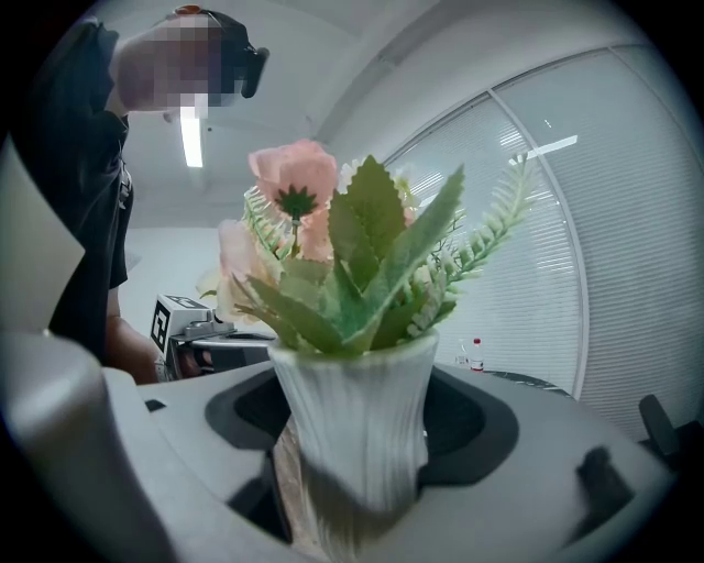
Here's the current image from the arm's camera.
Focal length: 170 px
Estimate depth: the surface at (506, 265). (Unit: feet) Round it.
2 ft
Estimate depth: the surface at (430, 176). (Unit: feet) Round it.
3 ft
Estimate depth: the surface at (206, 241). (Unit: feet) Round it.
8 ft
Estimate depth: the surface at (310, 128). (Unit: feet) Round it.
6 ft
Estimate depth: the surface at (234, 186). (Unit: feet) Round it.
8 ft
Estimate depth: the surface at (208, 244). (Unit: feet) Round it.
8 ft
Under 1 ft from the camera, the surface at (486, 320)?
no
